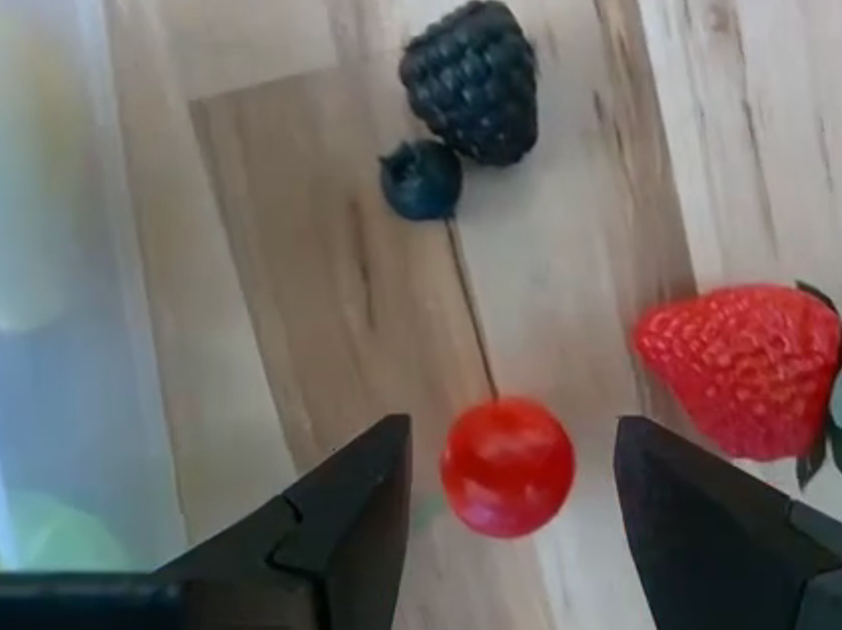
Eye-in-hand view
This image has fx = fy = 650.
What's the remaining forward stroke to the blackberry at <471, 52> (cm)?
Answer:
1.4 cm.
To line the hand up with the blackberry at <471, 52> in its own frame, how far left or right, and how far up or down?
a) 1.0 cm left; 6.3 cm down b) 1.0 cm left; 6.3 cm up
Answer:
b)
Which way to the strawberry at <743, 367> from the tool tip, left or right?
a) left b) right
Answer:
b)
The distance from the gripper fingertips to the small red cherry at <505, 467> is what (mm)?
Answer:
5 mm.
